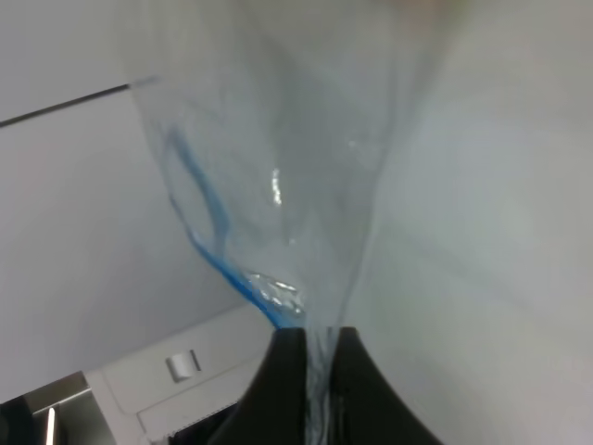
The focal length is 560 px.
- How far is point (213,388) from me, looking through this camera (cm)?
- 136.5 cm
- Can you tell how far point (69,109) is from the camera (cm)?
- 63.7 cm
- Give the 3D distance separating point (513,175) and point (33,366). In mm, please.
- 782 mm
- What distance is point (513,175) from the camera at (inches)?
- 8.6 in
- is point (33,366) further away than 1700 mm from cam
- Nope
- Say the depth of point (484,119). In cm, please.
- 22.3 cm
